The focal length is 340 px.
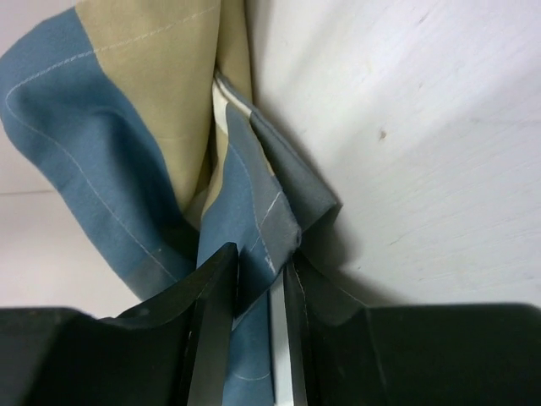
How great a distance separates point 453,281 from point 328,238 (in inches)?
2.02

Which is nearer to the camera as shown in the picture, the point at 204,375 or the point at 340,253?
the point at 204,375

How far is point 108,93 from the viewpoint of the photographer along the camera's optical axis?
0.559 ft

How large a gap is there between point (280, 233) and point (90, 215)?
0.120 metres

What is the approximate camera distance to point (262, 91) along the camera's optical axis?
16.8cm

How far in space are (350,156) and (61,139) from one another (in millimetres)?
158

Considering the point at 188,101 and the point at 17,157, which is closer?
the point at 188,101

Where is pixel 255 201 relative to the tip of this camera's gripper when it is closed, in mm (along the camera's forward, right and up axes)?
(-17, -1, 21)

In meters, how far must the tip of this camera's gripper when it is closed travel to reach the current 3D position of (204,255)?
0.045

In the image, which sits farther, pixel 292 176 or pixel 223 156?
pixel 223 156

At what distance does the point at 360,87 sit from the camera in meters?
0.104

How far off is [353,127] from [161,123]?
113 millimetres

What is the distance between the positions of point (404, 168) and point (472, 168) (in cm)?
1.9

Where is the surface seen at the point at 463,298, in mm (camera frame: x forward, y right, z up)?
(76, 44, -21)

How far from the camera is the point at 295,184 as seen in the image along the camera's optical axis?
0.130 metres

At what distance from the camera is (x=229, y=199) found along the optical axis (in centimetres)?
16.5

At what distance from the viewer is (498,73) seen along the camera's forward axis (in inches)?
2.65

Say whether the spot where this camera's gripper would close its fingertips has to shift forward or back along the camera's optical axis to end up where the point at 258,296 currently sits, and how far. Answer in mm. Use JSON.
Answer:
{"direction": "back", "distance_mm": 19}

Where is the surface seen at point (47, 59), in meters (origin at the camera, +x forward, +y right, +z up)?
(0.157, -0.107, 0.070)

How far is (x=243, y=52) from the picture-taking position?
0.175 m

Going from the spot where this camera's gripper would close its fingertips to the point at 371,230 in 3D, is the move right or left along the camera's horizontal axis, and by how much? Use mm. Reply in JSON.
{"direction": "right", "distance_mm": 36}

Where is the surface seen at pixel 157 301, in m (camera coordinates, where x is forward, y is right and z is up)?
(0.082, -0.028, -0.024)

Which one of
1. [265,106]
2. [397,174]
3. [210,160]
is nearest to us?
[397,174]

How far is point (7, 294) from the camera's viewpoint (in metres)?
0.722

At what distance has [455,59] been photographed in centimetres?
7.5

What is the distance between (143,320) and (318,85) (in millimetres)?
99

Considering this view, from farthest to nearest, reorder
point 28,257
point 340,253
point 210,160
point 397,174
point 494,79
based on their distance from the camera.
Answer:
point 28,257 > point 210,160 > point 340,253 > point 397,174 > point 494,79
